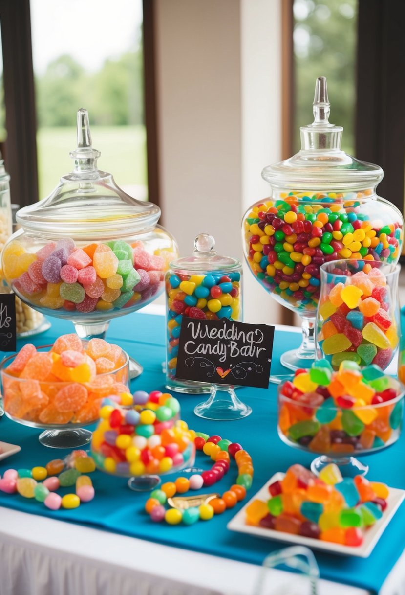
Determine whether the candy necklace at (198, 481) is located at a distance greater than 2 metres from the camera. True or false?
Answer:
false
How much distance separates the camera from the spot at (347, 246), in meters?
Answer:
1.50
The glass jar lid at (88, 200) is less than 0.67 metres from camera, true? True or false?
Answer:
false
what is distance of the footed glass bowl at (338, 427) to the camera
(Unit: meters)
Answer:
1.16
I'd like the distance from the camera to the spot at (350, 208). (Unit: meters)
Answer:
1.52
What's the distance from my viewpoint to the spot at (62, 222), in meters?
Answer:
1.52
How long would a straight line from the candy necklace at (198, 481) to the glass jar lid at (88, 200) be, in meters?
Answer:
0.51
